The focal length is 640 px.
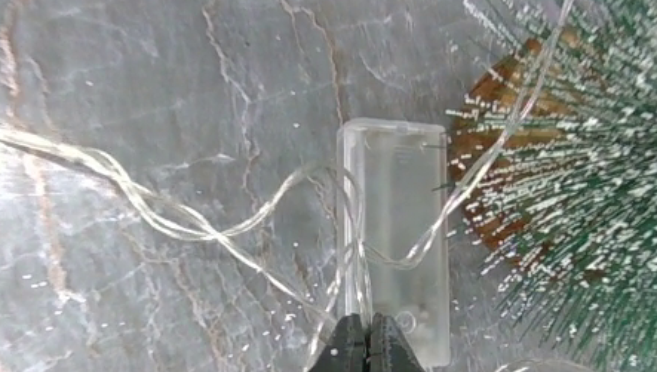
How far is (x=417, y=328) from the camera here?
0.197 meters

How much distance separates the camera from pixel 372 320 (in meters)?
0.139

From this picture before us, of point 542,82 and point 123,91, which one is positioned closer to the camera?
point 542,82

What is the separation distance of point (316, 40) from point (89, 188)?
84mm

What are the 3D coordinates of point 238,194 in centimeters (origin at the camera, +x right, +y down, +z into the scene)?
(-2.7, 0.3, 19.7)

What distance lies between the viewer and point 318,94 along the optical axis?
8.29 inches

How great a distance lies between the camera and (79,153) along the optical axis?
7.32 inches

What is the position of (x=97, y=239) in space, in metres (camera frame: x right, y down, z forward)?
(-0.064, 0.015, 0.183)

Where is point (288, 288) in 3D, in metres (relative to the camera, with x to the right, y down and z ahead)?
(-0.012, 0.032, 0.197)

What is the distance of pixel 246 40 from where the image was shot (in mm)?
206

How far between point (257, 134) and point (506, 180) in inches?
3.04

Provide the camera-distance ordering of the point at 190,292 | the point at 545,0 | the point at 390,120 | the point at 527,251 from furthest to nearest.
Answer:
1. the point at 545,0
2. the point at 390,120
3. the point at 190,292
4. the point at 527,251

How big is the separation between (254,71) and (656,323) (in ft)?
0.444

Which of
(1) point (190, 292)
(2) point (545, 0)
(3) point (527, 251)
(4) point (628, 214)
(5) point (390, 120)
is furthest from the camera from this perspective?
(2) point (545, 0)

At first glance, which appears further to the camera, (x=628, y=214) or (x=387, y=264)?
(x=387, y=264)

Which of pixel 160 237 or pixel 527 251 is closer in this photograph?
pixel 527 251

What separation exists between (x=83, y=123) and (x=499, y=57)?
0.466 feet

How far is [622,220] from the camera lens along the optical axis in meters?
0.139

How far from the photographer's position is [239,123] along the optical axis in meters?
0.201

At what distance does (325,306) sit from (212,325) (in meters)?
0.035

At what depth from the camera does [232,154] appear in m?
0.199

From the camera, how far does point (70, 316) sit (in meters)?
0.178
